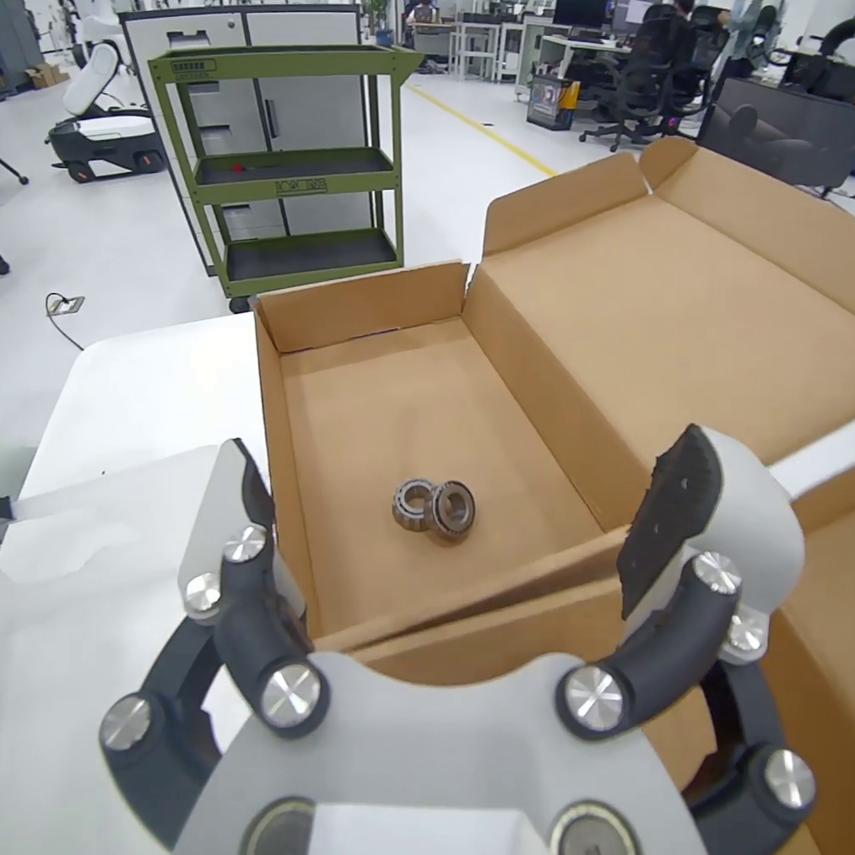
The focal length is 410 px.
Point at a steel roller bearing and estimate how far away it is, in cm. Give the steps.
Position in the image: (408, 502)
Endpoints: (407, 528), (415, 478)
Span in the image = √((415 - 407)² + (528 - 478)²) = 51 px
Physical span ≈ 3.5 cm
Distance from the camera = focal length × physical span / span in the image = 410 × 3.5 / 51 = 28.1 cm
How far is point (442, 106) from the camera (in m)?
3.71
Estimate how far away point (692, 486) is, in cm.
8.7
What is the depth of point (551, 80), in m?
3.21
